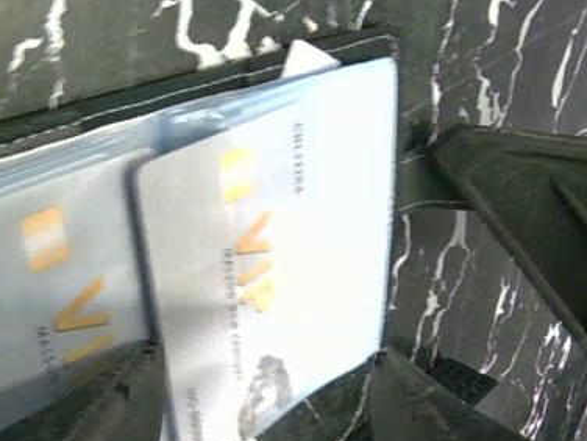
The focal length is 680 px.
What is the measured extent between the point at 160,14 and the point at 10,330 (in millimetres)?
69

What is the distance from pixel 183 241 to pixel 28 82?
0.144 feet

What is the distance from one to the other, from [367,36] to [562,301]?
0.099 m

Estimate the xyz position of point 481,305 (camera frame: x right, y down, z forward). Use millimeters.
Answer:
(83, 38, 298)

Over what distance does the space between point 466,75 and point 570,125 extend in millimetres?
101

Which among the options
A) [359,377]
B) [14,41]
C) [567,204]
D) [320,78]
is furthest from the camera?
[359,377]

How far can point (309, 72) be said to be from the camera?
0.165m

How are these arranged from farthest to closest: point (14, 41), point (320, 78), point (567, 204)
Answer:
point (567, 204) > point (320, 78) > point (14, 41)

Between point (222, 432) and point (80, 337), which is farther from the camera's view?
point (222, 432)

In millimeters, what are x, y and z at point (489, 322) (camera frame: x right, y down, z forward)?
(90, 47, 311)

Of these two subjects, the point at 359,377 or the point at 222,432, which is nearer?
the point at 222,432

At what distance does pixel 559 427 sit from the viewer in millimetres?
458

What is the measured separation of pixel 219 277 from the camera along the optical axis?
15.6cm

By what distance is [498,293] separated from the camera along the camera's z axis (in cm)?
30.7

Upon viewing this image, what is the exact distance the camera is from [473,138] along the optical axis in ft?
0.687

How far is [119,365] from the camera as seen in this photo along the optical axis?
0.127 m

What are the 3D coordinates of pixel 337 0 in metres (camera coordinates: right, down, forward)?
(0.011, -0.055, 0.176)

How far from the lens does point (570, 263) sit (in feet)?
0.685

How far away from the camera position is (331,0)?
175mm

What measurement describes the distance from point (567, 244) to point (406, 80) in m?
0.070

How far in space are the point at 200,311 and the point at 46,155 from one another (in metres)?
0.052

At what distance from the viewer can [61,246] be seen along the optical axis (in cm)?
12.5

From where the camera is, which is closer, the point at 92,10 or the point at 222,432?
the point at 92,10
